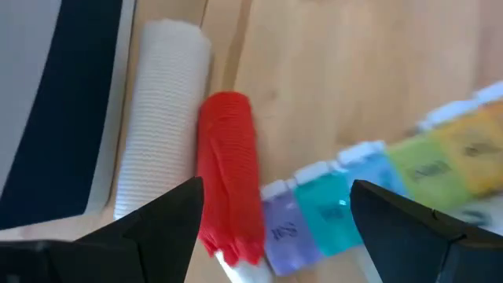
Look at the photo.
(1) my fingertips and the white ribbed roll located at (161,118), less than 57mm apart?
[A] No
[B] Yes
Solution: A
